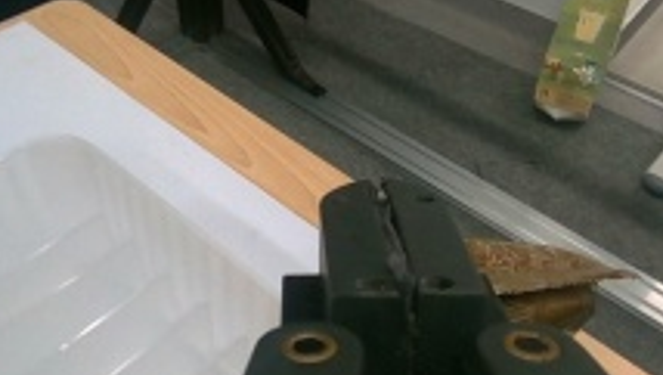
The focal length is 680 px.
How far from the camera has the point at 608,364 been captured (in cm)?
38.1

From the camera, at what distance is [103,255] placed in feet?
1.104

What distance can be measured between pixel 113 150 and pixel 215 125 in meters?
0.081

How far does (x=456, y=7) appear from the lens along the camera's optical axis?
6.005ft

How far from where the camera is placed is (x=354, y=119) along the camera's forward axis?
152.0 cm

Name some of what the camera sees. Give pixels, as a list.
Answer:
- packet [531, 277]

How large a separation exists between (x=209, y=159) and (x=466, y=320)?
394mm

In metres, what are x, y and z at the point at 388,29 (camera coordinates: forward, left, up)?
(1.761, -0.148, 0.410)

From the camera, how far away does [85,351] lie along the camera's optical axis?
315 millimetres

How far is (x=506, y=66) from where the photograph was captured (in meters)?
1.672

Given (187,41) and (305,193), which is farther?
(187,41)

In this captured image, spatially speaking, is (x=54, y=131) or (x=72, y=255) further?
(x=54, y=131)

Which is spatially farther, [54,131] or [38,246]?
[54,131]

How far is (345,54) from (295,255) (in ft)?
4.355

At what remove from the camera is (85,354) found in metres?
0.315

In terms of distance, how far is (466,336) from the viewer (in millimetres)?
78

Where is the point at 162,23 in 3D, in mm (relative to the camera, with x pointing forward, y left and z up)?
(1750, 440, 427)

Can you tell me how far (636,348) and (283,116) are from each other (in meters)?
0.847
